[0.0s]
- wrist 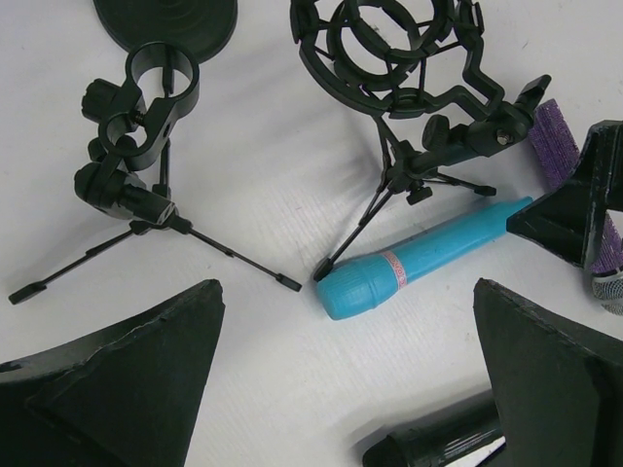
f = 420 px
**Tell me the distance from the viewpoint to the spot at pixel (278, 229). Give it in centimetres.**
37.9 cm

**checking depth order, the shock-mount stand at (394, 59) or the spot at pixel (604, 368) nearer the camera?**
the spot at pixel (604, 368)

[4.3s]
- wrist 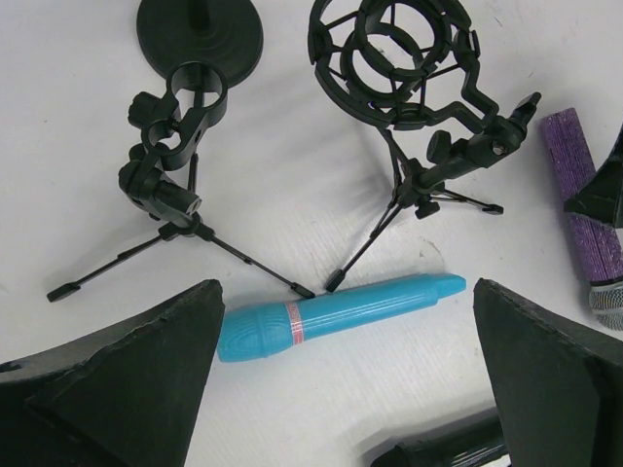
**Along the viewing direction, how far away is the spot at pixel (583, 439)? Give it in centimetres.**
7.5 cm

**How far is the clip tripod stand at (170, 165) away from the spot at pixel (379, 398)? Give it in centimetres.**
29.8 cm

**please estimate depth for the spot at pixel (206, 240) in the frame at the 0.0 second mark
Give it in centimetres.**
34.2 cm

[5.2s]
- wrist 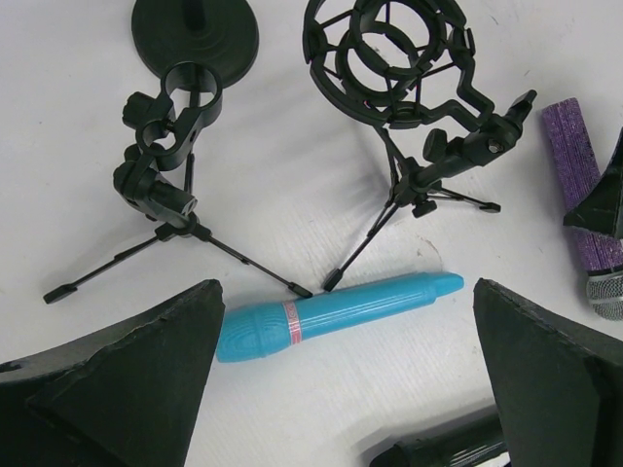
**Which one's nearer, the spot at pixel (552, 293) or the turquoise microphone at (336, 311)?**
the turquoise microphone at (336, 311)

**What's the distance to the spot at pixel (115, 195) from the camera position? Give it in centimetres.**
38.5 cm

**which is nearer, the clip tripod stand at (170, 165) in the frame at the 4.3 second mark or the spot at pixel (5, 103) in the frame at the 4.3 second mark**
the clip tripod stand at (170, 165) in the frame at the 4.3 second mark

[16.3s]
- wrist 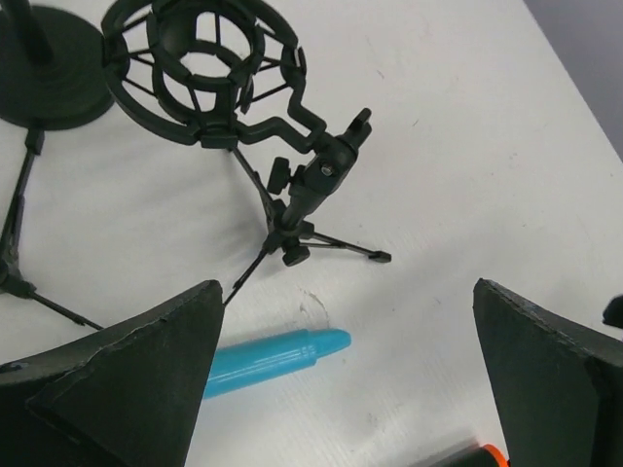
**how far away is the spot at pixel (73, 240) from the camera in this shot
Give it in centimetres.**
35.2 cm

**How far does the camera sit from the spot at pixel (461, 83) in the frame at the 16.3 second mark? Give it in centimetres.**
50.3 cm

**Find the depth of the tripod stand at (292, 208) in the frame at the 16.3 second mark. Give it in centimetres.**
27.6 cm

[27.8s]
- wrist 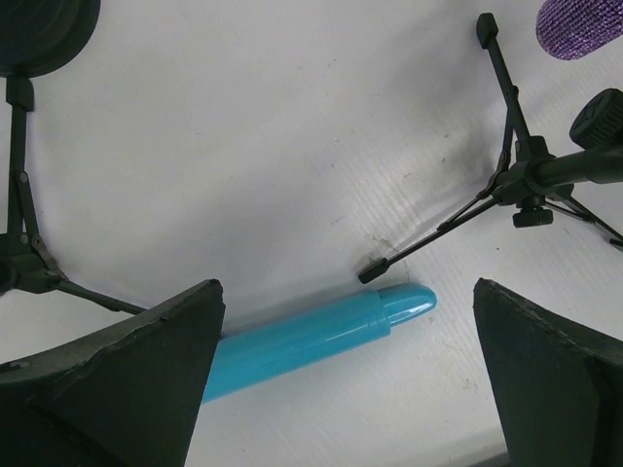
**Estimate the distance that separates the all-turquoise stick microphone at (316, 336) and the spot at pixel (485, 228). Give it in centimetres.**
13.9 cm

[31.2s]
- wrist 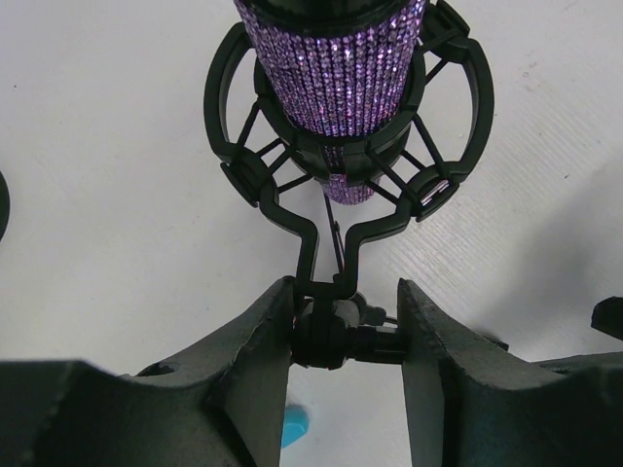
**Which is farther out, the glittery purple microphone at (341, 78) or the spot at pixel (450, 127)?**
the spot at pixel (450, 127)

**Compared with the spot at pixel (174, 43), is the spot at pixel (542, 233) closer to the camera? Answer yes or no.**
yes

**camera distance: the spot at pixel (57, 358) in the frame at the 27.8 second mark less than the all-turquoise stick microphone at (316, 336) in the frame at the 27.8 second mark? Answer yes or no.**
yes

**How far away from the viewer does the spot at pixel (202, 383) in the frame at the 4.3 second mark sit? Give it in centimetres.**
13.2 cm

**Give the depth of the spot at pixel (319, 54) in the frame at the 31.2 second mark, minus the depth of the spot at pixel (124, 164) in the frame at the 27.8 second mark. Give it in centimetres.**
-21.1 cm

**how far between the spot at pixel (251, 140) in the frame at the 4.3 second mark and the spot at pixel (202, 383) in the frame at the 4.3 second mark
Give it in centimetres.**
30.4 cm

